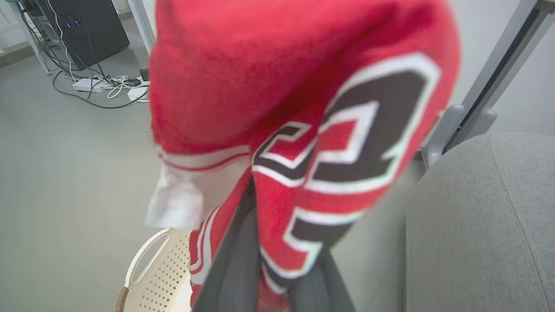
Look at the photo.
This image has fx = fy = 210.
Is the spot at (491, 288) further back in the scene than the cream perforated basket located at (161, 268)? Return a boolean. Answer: false
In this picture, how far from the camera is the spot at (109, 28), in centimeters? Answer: Roughly 158.4 cm from the viewpoint.
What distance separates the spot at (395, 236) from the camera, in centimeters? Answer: Looks like 54.2 cm.
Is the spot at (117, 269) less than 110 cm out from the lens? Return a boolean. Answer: true
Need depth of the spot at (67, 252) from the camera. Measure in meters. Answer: The camera is 0.526 m from the spot at (67, 252).
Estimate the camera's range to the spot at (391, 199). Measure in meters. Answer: Its depth is about 0.620 m.
